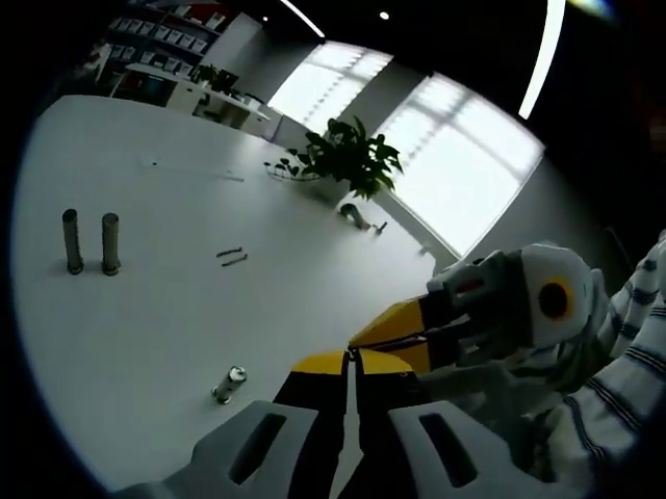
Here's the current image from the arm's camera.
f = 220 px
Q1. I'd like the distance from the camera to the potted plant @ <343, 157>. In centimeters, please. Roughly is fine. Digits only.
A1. 80

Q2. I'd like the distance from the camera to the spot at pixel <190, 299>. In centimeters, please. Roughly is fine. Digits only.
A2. 19

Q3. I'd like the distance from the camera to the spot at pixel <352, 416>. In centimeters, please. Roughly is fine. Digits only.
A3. 21

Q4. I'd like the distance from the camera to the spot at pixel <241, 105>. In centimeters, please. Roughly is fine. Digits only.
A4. 231

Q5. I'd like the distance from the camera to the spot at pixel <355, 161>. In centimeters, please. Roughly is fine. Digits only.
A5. 81

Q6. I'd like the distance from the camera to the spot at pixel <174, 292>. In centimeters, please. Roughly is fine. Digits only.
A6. 18

